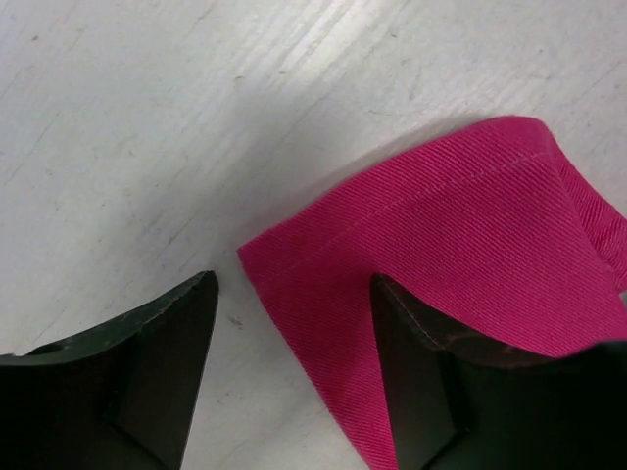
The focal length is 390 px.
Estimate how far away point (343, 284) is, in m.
0.149
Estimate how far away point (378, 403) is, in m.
0.162
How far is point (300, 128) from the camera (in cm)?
13.5
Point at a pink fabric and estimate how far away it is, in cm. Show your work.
Location: (482, 219)
Edge pixels: (302, 363), (597, 196)
Size in pixels = √((597 - 302)² + (363 - 196)²) = 339 px
Physical size ≈ 13.1 cm
Distance from the camera = focal length × physical size / size in pixels = 390 × 13.1 / 339 = 15.1 cm
